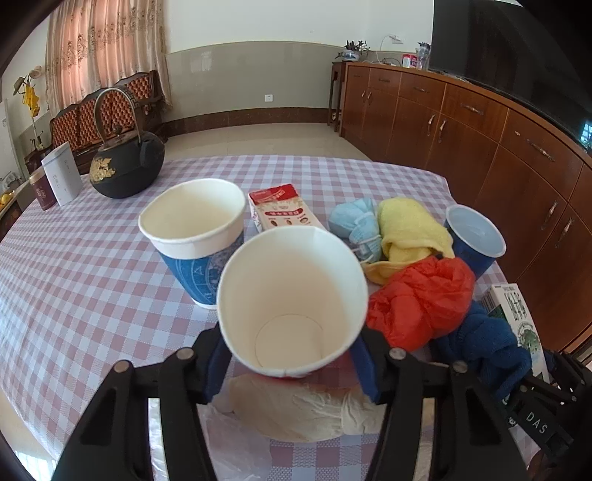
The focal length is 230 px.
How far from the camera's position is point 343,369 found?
14.0cm

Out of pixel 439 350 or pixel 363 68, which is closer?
pixel 439 350

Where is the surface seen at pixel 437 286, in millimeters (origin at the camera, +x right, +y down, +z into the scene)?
(88, 20, 112)

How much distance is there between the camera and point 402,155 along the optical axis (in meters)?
1.182

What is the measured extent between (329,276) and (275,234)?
0.118 ft

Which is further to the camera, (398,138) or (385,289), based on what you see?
(398,138)

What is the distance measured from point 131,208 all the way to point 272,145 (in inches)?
64.70

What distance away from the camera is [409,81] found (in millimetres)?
894

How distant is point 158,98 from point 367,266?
245.8 cm

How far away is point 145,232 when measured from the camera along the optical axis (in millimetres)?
113

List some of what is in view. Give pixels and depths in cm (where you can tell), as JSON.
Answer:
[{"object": "blue plastic cup", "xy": [473, 241]}, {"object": "red-and-white small carton", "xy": [281, 211], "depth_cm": 21.4}, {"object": "blue knitted cloth", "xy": [484, 340]}, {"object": "yellow cloth", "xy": [411, 229], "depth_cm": 17.1}, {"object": "blue-and-white paper cup", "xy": [196, 237], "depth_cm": 11.1}, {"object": "checked table", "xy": [74, 278]}]

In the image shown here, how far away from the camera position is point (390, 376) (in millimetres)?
68

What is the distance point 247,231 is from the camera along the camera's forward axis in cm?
24.2

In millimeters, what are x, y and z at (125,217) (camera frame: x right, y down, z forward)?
(-239, -51, 266)

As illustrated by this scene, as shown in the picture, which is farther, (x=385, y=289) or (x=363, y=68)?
(x=363, y=68)

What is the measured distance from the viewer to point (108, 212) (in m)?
0.275

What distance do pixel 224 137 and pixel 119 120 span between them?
1184 millimetres

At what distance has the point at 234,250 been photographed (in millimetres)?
138
